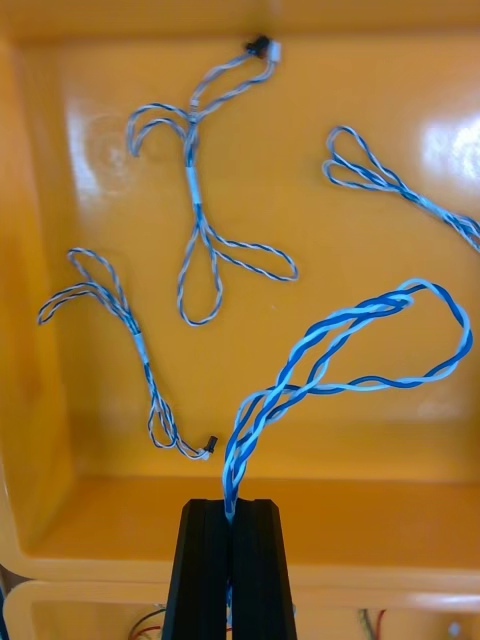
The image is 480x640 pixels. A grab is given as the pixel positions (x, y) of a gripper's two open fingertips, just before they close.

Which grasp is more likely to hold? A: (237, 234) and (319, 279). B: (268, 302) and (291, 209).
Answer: B

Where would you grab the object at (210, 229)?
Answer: [[256, 285], [280, 212]]

